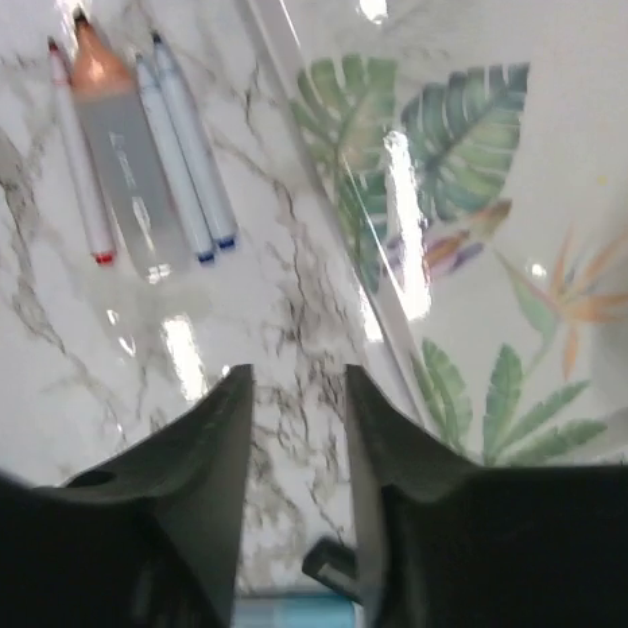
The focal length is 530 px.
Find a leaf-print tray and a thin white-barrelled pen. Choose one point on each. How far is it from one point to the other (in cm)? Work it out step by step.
Leaf-print tray: pixel (524, 146), depth ≈ 22.3 cm
Thin white-barrelled pen: pixel (174, 88), depth ≈ 20.8 cm
Offset in the image plane ≈ 14.5 cm
Depth offset = 22.3 − 20.8 = 1.5 cm
Total distance = √(offset in the image plane² + depth offset²) = √(14.5² + 1.5²) = 14.6 cm
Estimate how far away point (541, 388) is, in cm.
26.8
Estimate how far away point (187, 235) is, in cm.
22.3
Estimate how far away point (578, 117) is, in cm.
22.0
